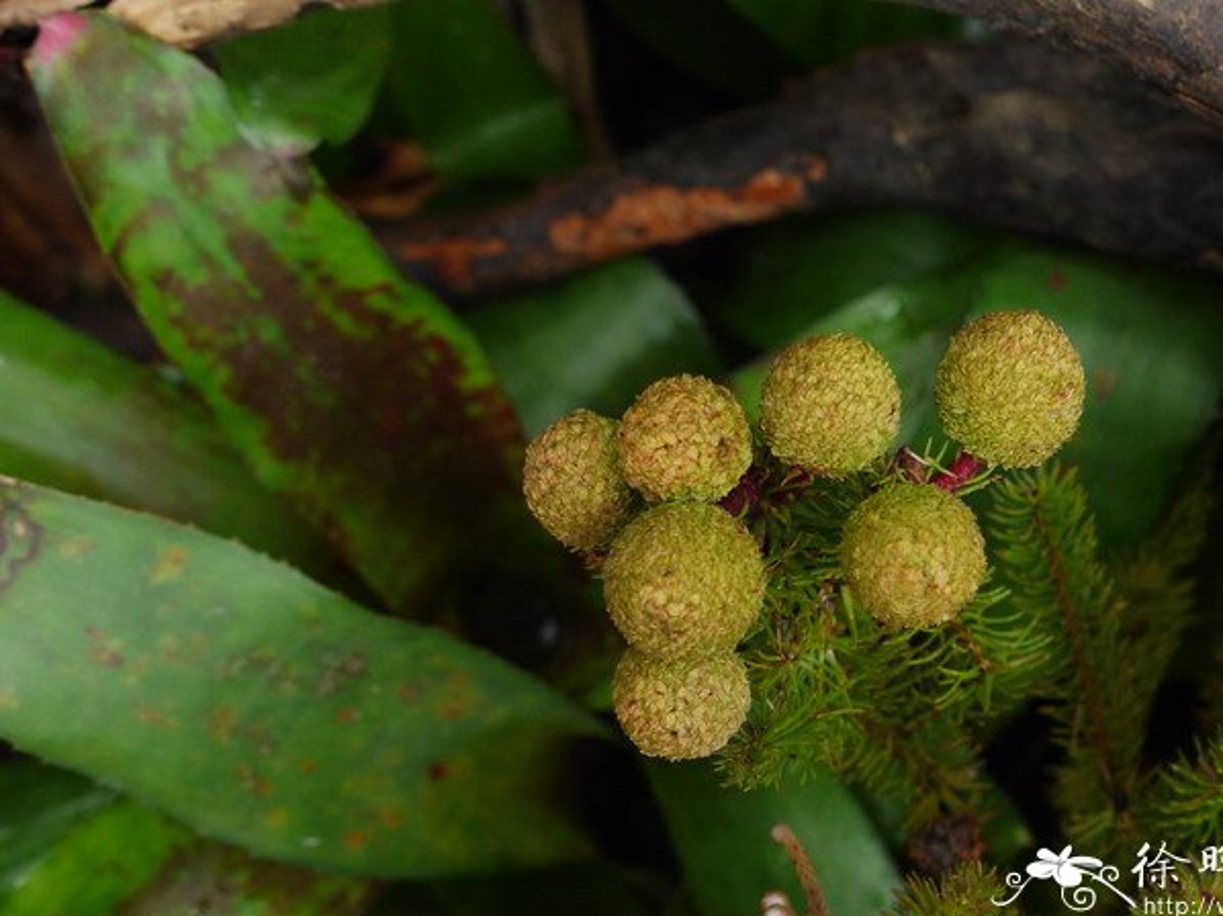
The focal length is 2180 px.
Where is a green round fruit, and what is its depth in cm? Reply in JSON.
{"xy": [684, 581], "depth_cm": 19.1}
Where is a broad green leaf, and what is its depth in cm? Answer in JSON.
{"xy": [289, 317], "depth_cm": 26.8}
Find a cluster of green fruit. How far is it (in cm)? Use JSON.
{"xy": [806, 430], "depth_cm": 19.9}
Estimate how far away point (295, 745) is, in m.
0.256
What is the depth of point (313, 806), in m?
0.259
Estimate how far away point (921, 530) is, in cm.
19.6
